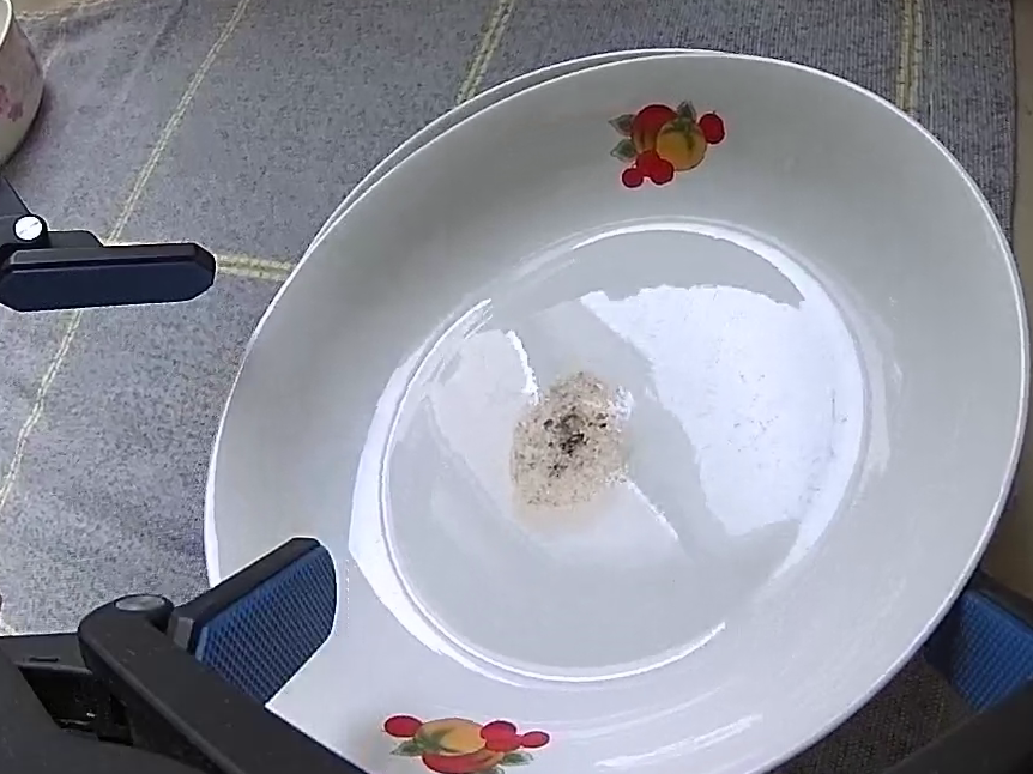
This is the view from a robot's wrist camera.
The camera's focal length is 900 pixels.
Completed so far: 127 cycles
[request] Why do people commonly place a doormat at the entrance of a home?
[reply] A doormat allows people to wipe dirt and moisture from their shoes before entering.
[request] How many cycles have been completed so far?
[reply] 127 cycles
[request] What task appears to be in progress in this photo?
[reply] The gripper appears to be handling a soiled plate.
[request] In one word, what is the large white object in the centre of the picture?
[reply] Plate
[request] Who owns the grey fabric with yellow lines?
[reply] The photo does not show who owns the fabric.
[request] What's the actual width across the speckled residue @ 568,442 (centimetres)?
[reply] 2.6 centimeters.
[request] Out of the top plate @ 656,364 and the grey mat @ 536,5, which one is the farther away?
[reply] The grey mat.
